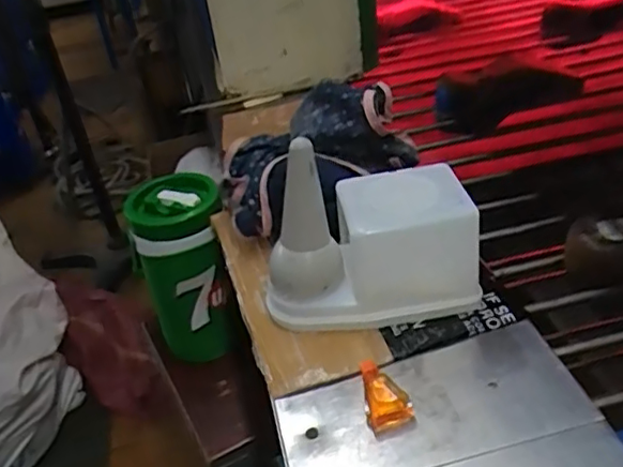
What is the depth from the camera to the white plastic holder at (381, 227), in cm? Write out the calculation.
Opposite edges: (270, 253), (479, 253)
Real size across the line of sight ≈ 18.9 cm
Size in the image = 479 − 270 = 209 px
Focal length ≈ 640 px
Depth = focal length × real size / size in the image = 640 × 18.9 / 209 = 57.9 cm
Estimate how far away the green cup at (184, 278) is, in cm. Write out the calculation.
Opposite edges: (163, 175), (202, 362)
Real size across the line of sight ≈ 25.3 cm
Size in the image = √((202 − 163)² + (362 − 175)²) = 191 px
Depth = focal length × real size / size in the image = 640 × 25.3 / 191 = 84.8 cm
